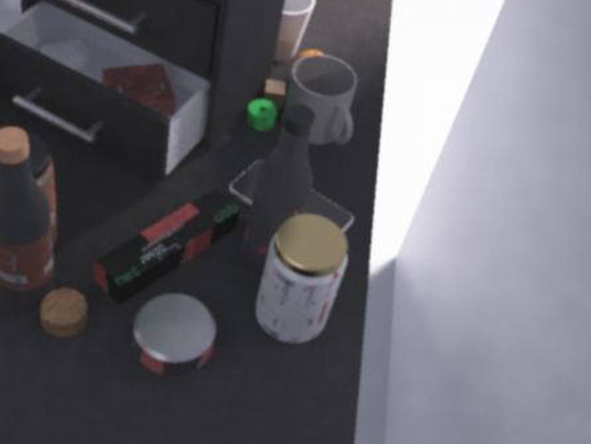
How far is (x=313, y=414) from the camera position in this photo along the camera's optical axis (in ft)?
2.88

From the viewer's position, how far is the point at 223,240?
1.00m

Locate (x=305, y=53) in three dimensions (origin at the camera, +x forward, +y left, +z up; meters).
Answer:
(1.180, -0.014, 0.239)

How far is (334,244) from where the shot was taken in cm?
85.4

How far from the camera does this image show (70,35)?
1.18 meters

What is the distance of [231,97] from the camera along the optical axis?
1.07 meters

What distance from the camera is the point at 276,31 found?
3.649 ft

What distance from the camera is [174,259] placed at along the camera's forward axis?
37.31 inches

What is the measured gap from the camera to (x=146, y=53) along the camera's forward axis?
114.3 centimetres

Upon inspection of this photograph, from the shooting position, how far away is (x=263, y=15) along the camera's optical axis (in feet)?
3.40
